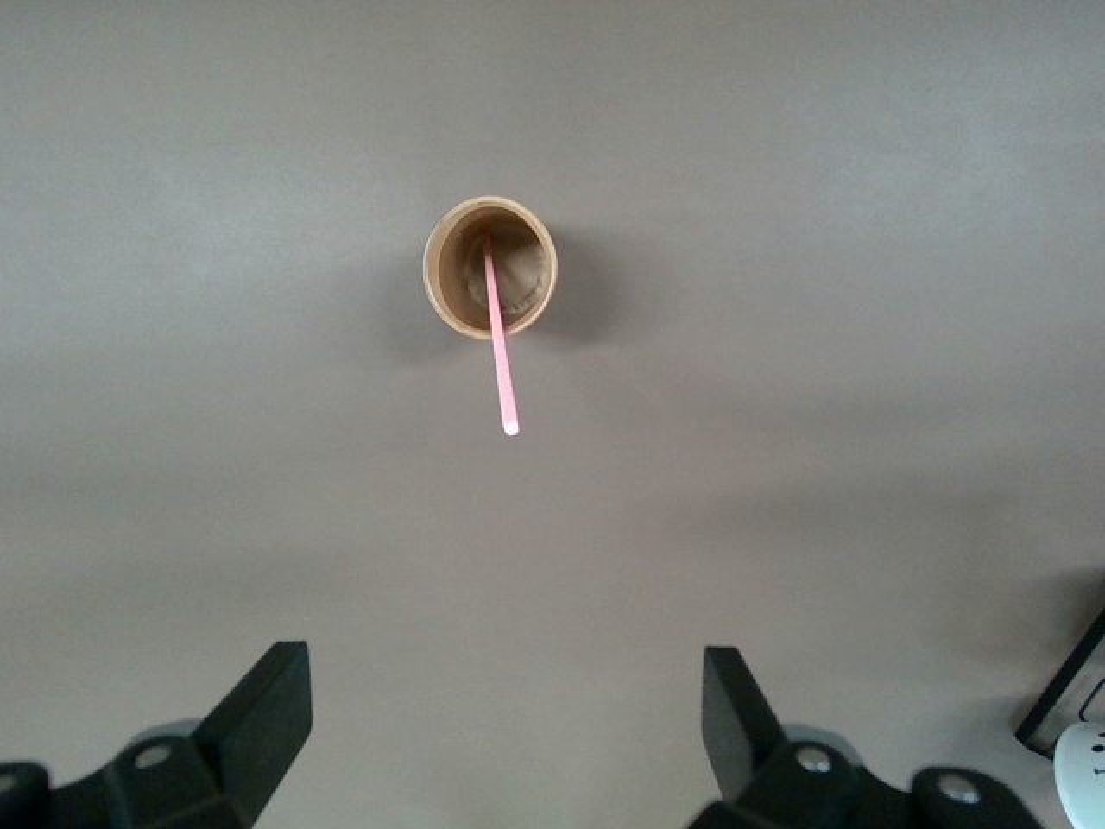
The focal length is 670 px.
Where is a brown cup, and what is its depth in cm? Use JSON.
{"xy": [524, 251], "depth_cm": 50.8}
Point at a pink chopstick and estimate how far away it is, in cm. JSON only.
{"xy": [489, 266], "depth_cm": 45.9}
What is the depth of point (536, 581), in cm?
57.1
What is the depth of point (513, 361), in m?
0.53
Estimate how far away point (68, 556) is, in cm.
57.4
